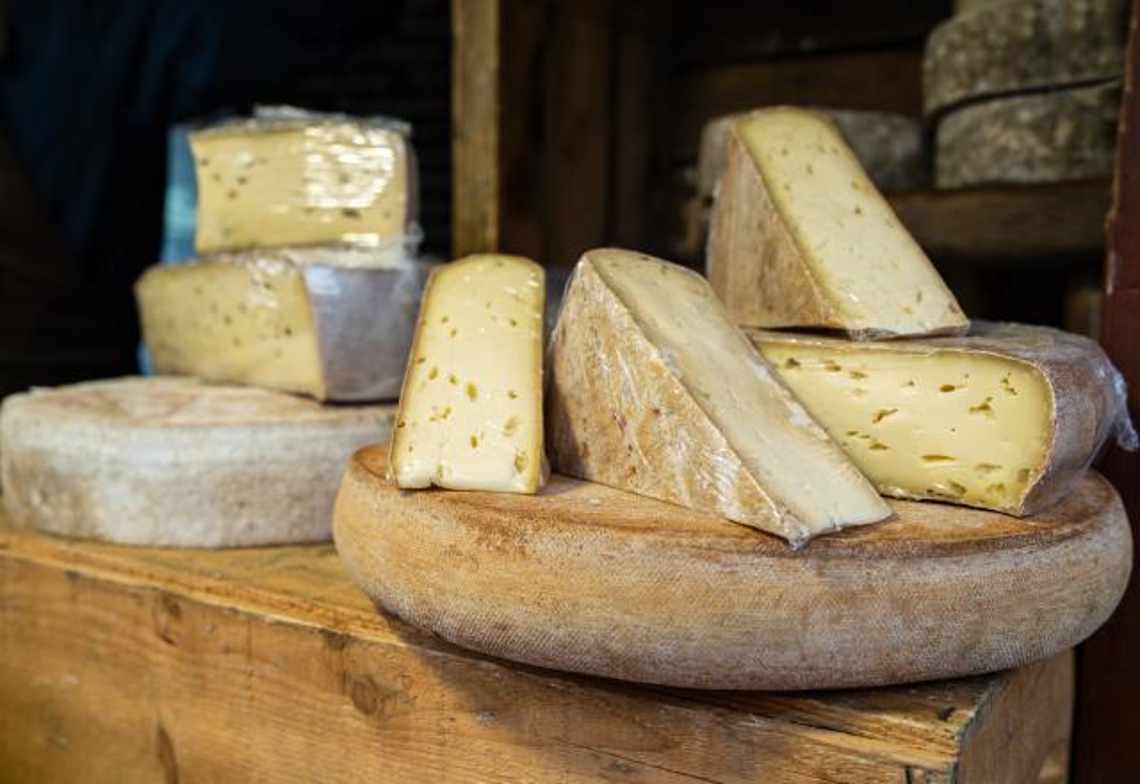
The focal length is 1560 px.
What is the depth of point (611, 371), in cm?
77.3
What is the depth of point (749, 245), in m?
0.88
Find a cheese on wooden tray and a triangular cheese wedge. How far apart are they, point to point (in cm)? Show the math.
Cheese on wooden tray: at (959, 410), depth ≈ 75.8 cm
Triangular cheese wedge: at (686, 407), depth ≈ 73.4 cm
Difference across the image ≈ 13.5 cm
Depth difference = 75.8 − 73.4 = 2.4 cm
Distance = √(difference across the image² + depth difference²) = √(13.5² + 2.4²) = 13.7 cm
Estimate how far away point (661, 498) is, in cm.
75.2
